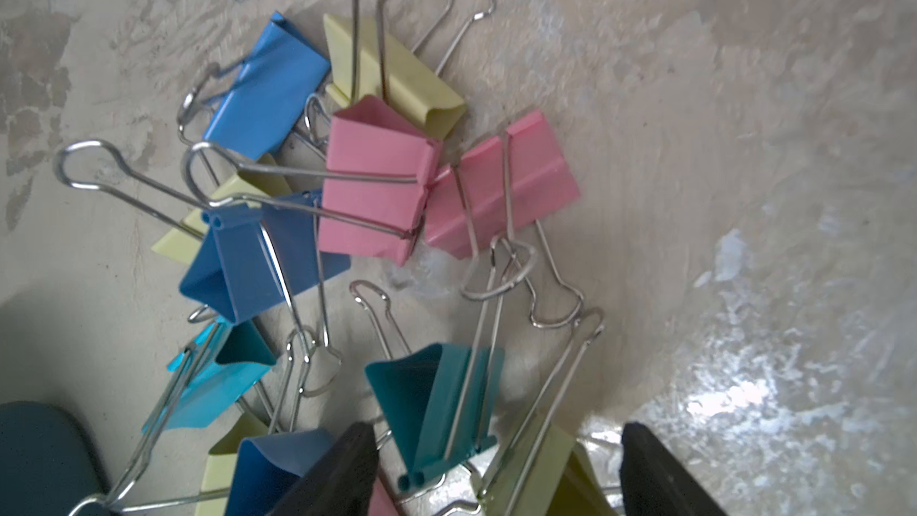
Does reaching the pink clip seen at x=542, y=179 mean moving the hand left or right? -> Right
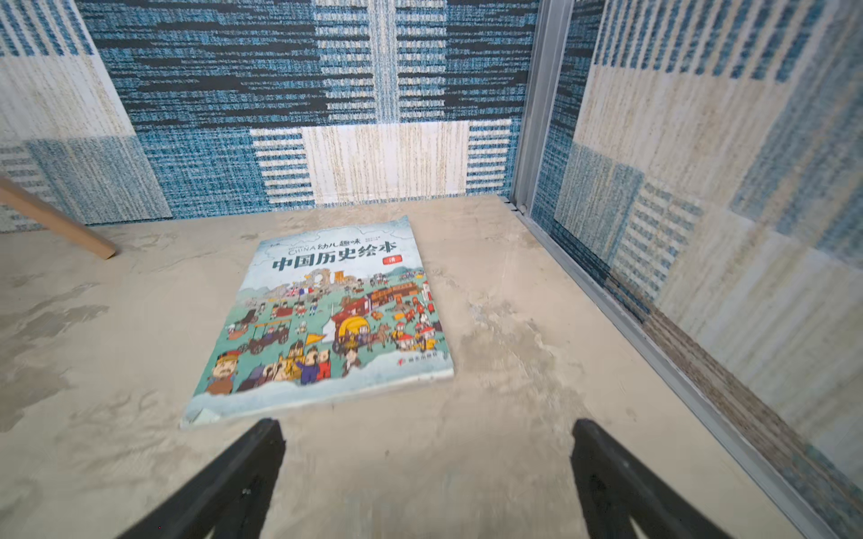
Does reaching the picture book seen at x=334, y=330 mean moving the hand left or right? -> Left
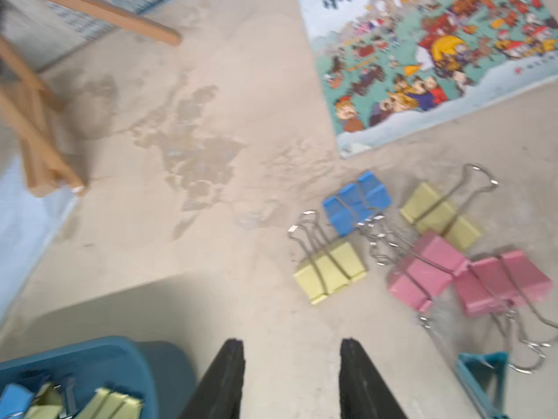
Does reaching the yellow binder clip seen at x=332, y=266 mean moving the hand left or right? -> Right
